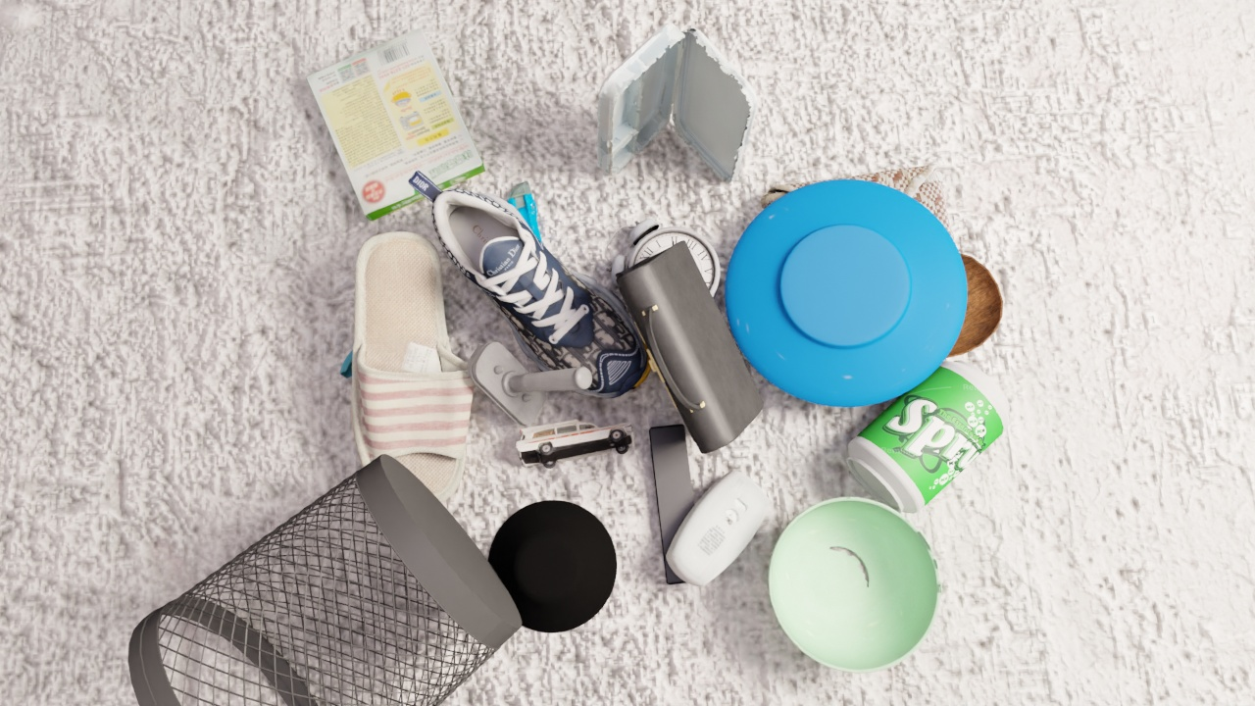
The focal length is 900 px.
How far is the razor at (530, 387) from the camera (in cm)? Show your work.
Edge pixels: (471, 356), (587, 389)
True span across the line of sight ≈ 11.0 cm
Span in pixels = √((587 − 471)² + (389 − 356)²) = 121 px
Depth = focal length × true span / span in pixels = 900 × 11.0 / 121 = 81.8 cm
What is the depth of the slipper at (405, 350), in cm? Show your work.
Edge pixels: (414, 232), (414, 474)
True span across the line of sight ≈ 22.7 cm
Span in pixels = 474 − 232 = 242 px
Depth = focal length × true span / span in pixels = 900 × 22.7 / 242 = 84.4 cm
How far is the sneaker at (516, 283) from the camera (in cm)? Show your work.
Edge pixels: (409, 181), (637, 385)
True span across the line of sight ≈ 28.3 cm
Span in pixels = √((637 − 409)² + (385 − 181)²) = 306 px
Depth = focal length × true span / span in pixels = 900 × 28.3 / 306 = 83.2 cm
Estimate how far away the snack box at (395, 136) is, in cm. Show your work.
Edge pixels: (357, 53), (420, 198)
True span across the line of sight ≈ 16.4 cm
Span in pixels = √((420 − 357)² + (198 − 53)²) = 158 px
Depth = focal length × true span / span in pixels = 900 × 16.4 / 158 = 93.4 cm
